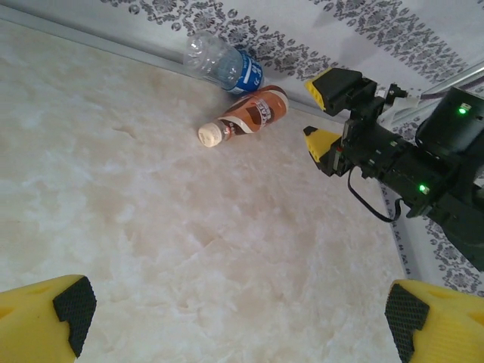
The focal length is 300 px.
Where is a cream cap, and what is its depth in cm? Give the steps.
Location: (210, 134)
Edges: (205, 124), (215, 144)
Size in the image = √((215 - 205)² + (144 - 124)²) = 22 px
True size ≈ 3.2 cm
Depth = focal length · true size / size in the image = 300 · 3.2 / 22 = 43.6 cm
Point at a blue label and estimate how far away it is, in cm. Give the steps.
Location: (249, 74)
Edges: (242, 92), (252, 59)
Size in the image = √((252 - 242)² + (92 - 59)²) = 34 px
True size ≈ 5.4 cm
Depth = focal length · true size / size in the image = 300 · 5.4 / 34 = 47.6 cm
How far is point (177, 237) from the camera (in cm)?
36.4
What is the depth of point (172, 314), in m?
0.330
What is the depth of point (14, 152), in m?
0.290
